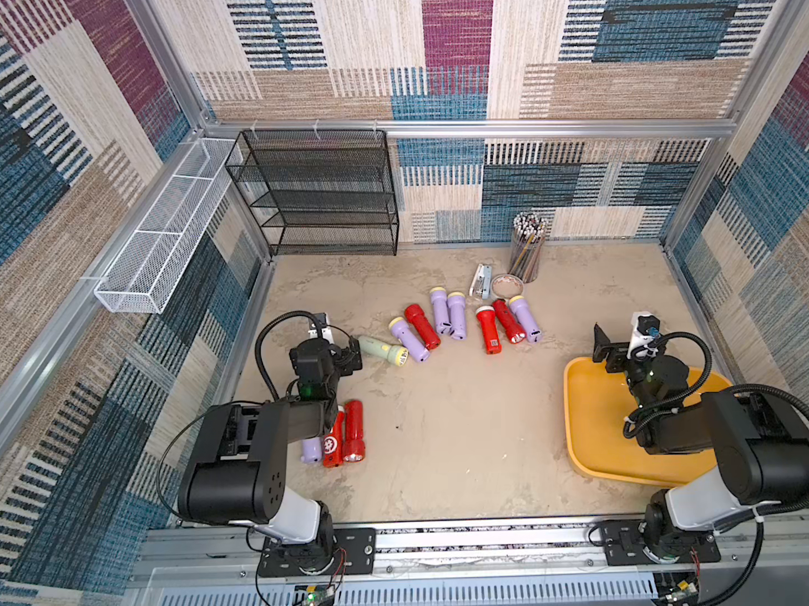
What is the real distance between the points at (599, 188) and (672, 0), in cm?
44.1
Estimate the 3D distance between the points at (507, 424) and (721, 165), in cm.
80.7
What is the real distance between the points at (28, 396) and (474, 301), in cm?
82.6
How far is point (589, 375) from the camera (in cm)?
94.0
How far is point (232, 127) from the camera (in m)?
0.936
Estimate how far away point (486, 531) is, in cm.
78.0
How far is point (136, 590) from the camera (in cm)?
72.8
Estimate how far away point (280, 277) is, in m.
1.182
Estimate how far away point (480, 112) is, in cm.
95.6
